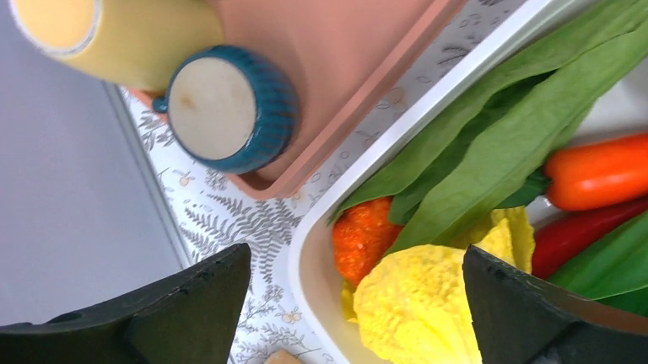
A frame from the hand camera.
**Question:** What direction, left or right, puts the gripper in line with the yellow mug? Answer in a sentence.
**Answer:** It's left for the yellow mug.

**Question:** Is the pink tray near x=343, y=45 less than 400mm from the gripper's fingertips?
**Answer:** Yes.

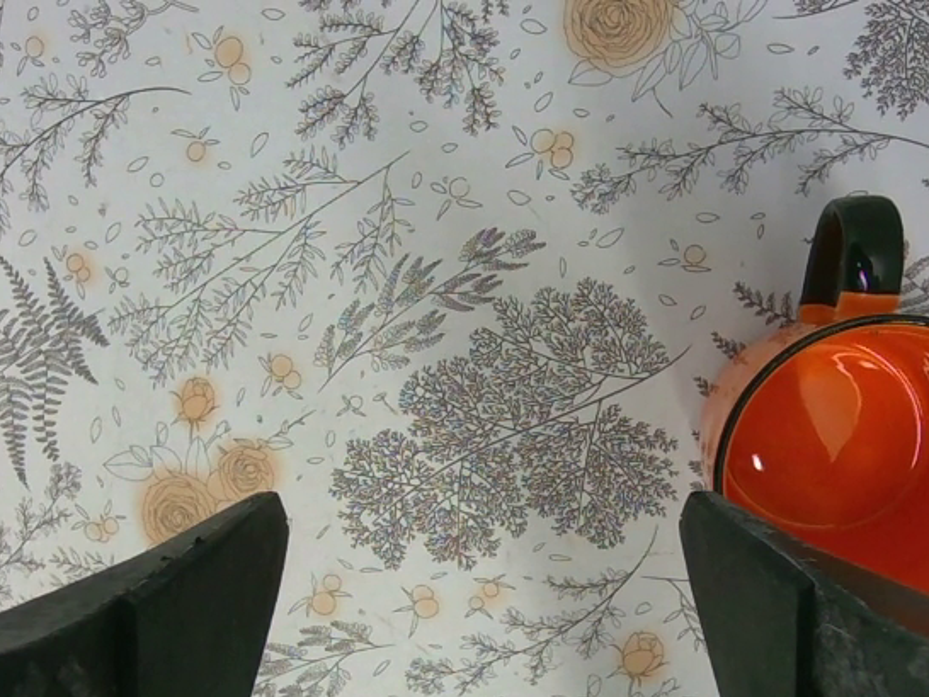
**Question:** What direction, left or right, puts the gripper in line with the orange mug? Answer in a sentence.
**Answer:** It's right for the orange mug.

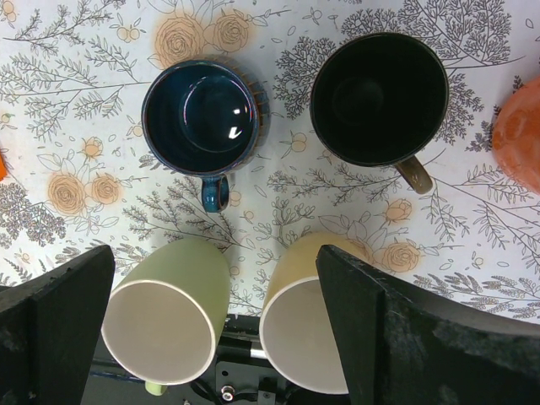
**Question:** What direction, left or right, puts the gripper in line with the black mug near x=380, y=88? Answer in a sentence.
**Answer:** It's right for the black mug near x=380, y=88.

